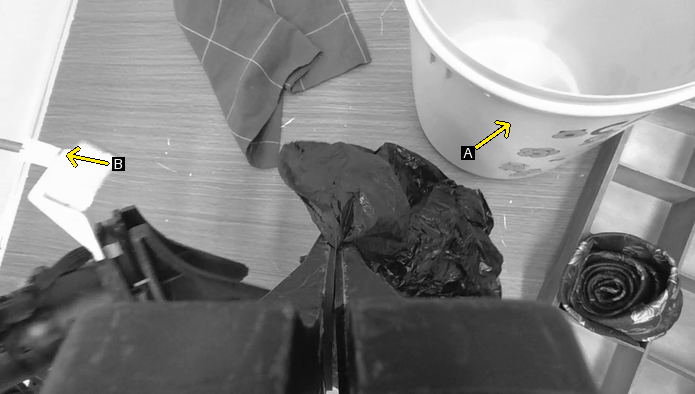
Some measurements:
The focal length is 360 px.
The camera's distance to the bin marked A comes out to 254 mm.
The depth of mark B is 217 mm.
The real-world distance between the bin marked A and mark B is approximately 293 mm.
